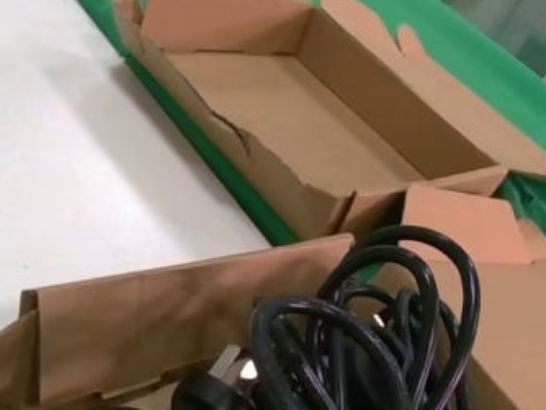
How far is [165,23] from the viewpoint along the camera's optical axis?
508 millimetres

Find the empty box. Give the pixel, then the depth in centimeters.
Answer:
[285,120], 51.6 centimeters

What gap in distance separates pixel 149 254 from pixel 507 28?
409.7 cm

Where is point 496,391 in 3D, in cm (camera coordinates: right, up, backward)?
(10.9, -9.1, -29.9)

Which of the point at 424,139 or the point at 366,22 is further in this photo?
the point at 366,22

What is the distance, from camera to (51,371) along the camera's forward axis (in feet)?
0.80

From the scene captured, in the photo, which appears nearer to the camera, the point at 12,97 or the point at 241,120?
the point at 12,97

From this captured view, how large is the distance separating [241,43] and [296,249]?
1.010ft

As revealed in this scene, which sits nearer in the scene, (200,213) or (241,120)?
(200,213)

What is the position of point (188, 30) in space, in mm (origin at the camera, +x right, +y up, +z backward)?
(-65, 136, -525)

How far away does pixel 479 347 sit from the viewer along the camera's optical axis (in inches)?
13.55

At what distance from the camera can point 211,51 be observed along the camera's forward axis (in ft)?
1.82

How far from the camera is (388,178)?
1.660 feet

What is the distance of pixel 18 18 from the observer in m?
0.50

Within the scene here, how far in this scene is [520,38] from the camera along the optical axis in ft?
12.93

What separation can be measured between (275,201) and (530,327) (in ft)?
0.59

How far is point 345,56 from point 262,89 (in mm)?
88

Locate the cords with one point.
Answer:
(350, 348)

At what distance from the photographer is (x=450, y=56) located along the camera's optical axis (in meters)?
0.81
